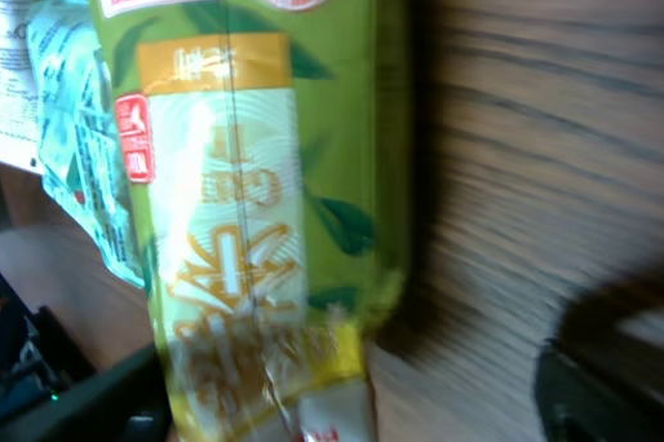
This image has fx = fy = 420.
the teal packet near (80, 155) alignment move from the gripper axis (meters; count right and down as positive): (-0.113, -0.020)
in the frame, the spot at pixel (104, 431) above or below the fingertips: below
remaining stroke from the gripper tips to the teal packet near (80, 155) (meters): 0.090
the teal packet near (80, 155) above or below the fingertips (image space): above
